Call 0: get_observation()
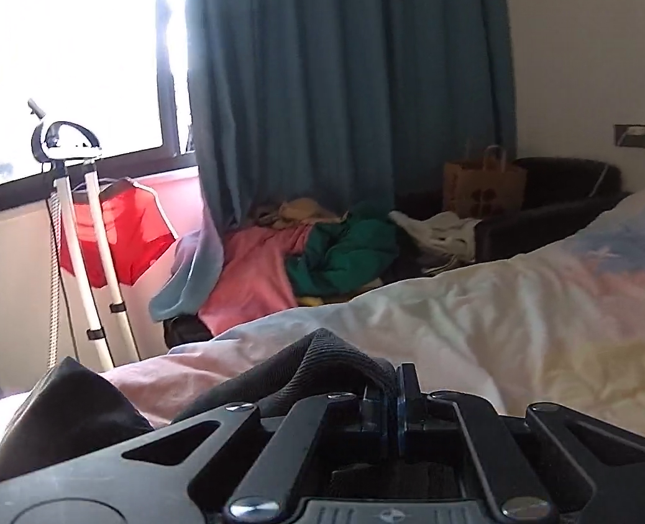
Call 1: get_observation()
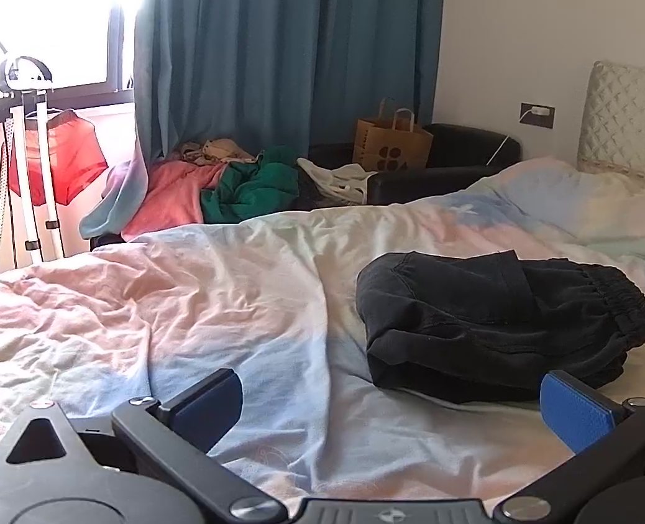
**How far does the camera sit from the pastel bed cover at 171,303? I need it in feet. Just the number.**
2

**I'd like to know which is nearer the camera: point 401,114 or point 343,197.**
point 343,197

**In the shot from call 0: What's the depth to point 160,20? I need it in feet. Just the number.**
5

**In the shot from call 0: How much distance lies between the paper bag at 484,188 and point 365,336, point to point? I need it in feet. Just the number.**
4

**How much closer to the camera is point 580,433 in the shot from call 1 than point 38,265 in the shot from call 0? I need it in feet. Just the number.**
5

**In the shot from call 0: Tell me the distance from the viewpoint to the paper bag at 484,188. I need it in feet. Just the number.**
5

